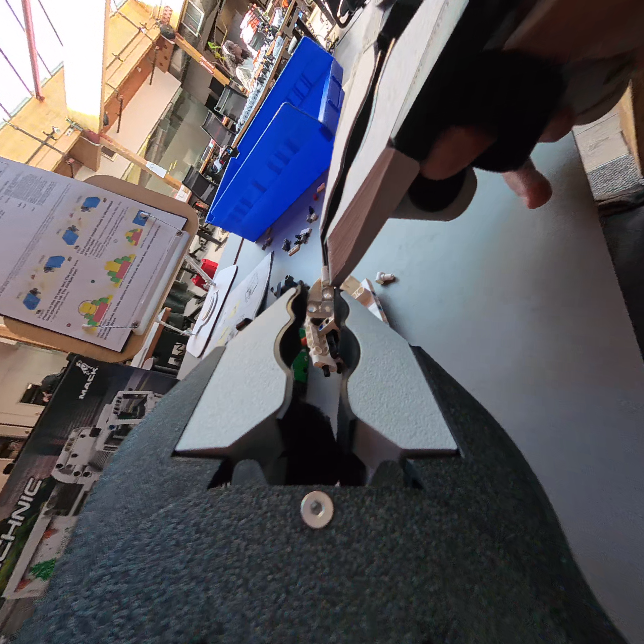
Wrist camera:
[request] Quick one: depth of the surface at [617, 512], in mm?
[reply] 95 mm.
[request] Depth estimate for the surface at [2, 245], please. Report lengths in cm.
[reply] 49 cm.
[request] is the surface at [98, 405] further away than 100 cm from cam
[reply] No.
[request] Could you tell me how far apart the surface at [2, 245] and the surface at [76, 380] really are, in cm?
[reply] 30 cm.
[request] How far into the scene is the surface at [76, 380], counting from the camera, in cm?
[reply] 43 cm.
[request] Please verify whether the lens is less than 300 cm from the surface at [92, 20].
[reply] No.
